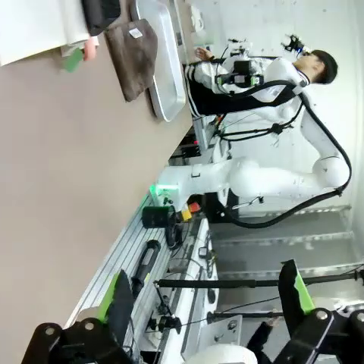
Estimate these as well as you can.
Question: Which one is deeper in the image, the table at pixel (14, 197) or the cloth at pixel (133, 49)?
Answer: The cloth

Question: In terms of distance from the camera, by what margin does the point at (119, 183) exceed the point at (22, 231)?
Answer: Approximately 238 millimetres

Question: Estimate the true distance between the table at pixel (14, 197) and the cloth at pixel (133, 49).
Answer: Approximately 414 millimetres

Question: Looking at this photo, what's the depth of the point at (343, 135)?
Answer: Approximately 3376 millimetres

Question: Need depth of the point at (333, 269) from the camera.
Answer: Approximately 2955 millimetres

